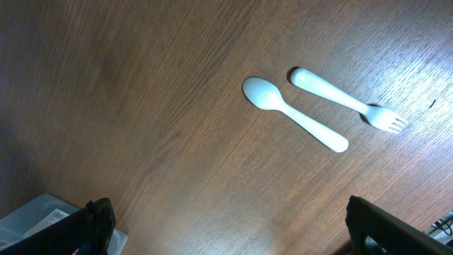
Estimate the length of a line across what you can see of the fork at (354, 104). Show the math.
Actual span ≈ 15.8 cm
Edge pixels: (291, 74), (403, 128)
Span in pixels = √((403 − 291)² + (128 − 74)²) = 124 px
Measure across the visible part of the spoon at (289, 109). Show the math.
Actual span ≈ 15.7 cm
Edge pixels: (243, 83), (348, 143)
Span in pixels = √((348 − 243)² + (143 − 83)²) = 121 px
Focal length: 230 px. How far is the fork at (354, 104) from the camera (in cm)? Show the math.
Depth = focal length × actual span / span in pixels = 230 × 15.8 / 124 = 29.3 cm
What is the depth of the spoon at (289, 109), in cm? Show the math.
Depth = focal length × actual span / span in pixels = 230 × 15.7 / 121 = 29.8 cm
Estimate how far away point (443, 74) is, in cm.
26.4
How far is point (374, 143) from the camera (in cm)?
29.9
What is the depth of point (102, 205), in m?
0.087
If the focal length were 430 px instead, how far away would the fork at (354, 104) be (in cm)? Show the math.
Depth = focal length × actual span / span in pixels = 430 × 15.8 / 124 = 54.8 cm
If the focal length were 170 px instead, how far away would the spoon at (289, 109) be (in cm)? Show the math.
Depth = focal length × actual span / span in pixels = 170 × 15.7 / 121 = 22.1 cm
